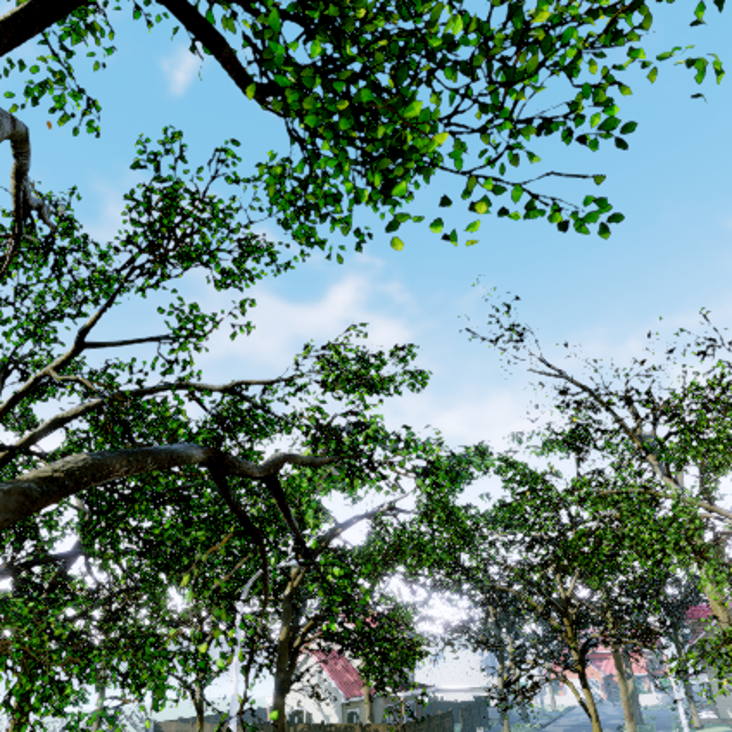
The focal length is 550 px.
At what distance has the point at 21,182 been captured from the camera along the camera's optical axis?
6686 mm

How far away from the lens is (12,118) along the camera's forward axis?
4.43m

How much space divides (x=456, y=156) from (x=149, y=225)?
7.30 meters

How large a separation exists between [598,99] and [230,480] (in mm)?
16784

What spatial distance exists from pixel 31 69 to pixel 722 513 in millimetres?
22476

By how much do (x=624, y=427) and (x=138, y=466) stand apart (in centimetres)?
4533

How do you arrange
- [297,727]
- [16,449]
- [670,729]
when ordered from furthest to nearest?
[670,729] → [297,727] → [16,449]

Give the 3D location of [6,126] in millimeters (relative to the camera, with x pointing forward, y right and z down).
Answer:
(4161, -2764, -1834)

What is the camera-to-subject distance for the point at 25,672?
29.4 ft

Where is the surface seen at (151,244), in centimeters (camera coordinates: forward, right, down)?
(991, -391, -221)

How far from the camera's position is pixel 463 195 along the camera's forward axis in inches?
169

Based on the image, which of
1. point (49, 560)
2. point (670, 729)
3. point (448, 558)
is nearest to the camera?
point (49, 560)

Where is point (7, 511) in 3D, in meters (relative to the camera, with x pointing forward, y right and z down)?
(2.87, -1.89, 0.76)

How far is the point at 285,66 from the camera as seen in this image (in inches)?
129

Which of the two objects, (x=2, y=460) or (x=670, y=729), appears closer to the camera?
(x=2, y=460)

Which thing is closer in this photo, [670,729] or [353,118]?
[353,118]

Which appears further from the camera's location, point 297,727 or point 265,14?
point 297,727

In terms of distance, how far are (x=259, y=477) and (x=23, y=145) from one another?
13.7 feet

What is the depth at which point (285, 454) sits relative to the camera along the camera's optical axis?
5.99 meters

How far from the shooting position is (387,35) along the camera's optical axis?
12.9ft

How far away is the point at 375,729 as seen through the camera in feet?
120

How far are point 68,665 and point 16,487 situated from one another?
8.23 m

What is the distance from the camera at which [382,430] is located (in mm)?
8154
